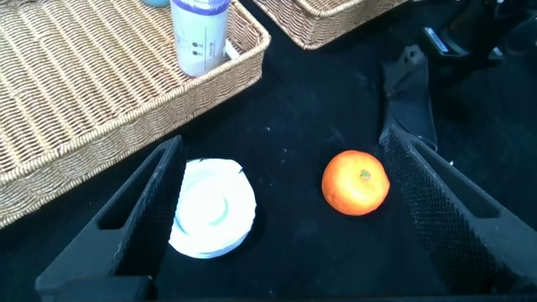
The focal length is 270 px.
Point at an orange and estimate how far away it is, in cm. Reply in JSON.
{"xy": [355, 179], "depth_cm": 29.6}
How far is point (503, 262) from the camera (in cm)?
6.4
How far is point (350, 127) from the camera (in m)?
0.39
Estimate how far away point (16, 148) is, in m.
0.29
